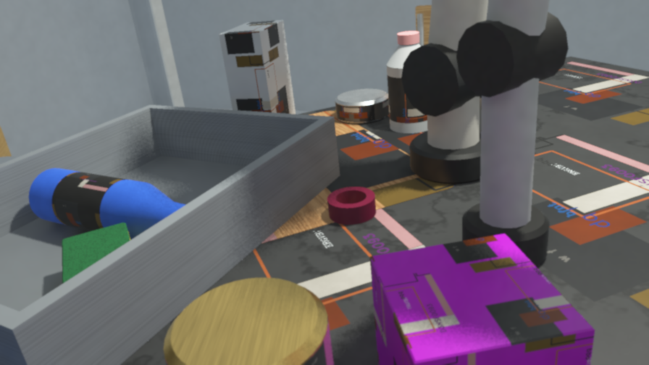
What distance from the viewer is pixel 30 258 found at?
0.535m

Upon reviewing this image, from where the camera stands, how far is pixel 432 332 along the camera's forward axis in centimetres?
24.8

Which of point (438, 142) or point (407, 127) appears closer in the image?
point (438, 142)

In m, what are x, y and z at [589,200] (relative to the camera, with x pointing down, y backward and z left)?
(0.018, -0.531, -0.263)

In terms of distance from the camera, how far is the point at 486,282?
0.278 m

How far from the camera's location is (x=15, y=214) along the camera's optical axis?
59.8 centimetres

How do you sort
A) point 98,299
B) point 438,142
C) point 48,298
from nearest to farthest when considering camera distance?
point 48,298, point 98,299, point 438,142

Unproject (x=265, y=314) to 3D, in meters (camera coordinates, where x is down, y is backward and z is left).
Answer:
(0.060, -0.242, 0.027)

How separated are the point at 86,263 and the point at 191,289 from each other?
91 mm

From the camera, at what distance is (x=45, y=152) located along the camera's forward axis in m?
0.622

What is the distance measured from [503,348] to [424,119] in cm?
55.0

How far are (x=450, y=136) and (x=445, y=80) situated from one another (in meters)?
0.070

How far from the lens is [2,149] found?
223.2 centimetres

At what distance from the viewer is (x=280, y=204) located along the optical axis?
21.40 inches

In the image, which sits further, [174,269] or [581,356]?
[174,269]

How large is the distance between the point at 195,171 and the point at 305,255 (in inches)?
10.70

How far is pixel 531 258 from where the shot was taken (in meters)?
0.429
